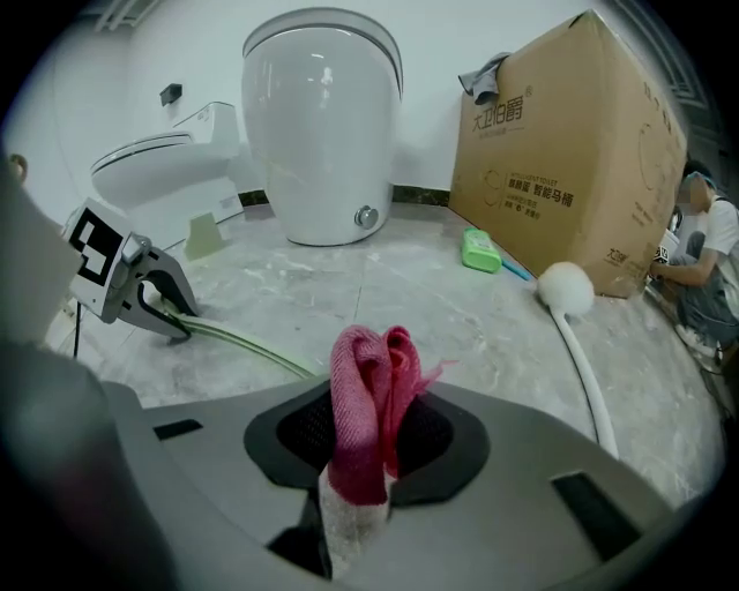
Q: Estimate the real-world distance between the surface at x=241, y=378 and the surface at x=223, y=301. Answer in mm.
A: ~159 millimetres.
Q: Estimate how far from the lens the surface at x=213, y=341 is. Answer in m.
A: ~0.176 metres.
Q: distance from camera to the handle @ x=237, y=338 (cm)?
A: ~17.4 centimetres.
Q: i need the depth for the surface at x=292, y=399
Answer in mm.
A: ~64 millimetres.
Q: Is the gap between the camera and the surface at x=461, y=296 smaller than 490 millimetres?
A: Yes.
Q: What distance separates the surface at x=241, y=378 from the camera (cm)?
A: ~14.6 centimetres.
